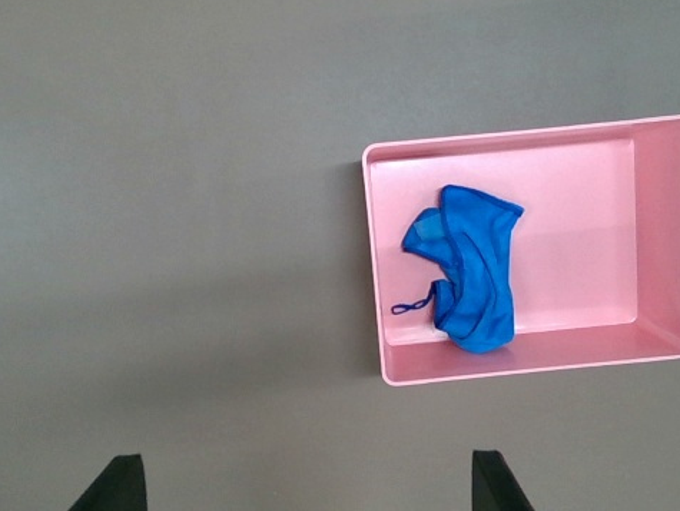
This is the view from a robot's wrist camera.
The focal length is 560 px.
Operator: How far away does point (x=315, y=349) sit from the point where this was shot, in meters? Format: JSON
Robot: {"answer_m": 0.659}
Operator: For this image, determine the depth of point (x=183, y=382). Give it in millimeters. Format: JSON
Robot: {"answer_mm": 667}
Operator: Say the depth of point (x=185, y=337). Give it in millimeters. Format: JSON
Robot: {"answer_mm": 659}
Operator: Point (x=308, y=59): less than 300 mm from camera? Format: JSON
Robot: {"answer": false}
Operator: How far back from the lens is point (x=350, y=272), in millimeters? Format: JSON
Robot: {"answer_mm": 644}
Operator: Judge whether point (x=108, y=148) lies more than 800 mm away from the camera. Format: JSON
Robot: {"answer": false}
